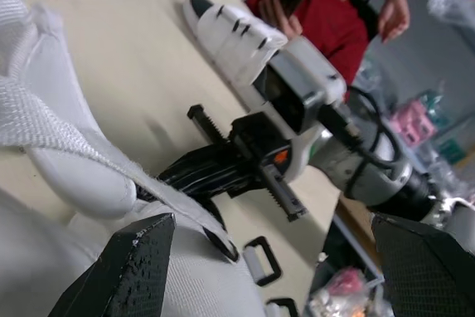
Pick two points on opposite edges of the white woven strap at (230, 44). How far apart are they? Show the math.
Real size ≈ 7.1 cm
Endpoints: (216, 62), (254, 17)
Size in pixels = √((254 − 216)² + (62 − 17)²) = 59 px
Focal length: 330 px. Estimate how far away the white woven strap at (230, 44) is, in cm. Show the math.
Distance from the camera = focal length × real size ÷ size in pixels = 330 × 7.1 ÷ 59 = 39.7 cm
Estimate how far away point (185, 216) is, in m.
0.147
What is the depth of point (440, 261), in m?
0.069
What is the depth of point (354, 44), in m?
1.022
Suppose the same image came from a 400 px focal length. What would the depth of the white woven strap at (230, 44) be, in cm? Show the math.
Distance from the camera = focal length × real size ÷ size in pixels = 400 × 7.1 ÷ 59 = 48.1 cm
